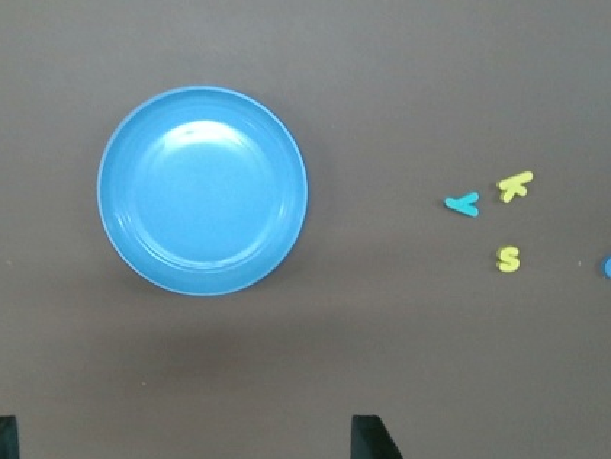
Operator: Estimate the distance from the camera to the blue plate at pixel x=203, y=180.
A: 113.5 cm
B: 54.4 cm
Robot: B: 54.4 cm
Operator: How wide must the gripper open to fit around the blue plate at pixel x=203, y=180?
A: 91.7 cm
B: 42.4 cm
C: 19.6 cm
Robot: C: 19.6 cm
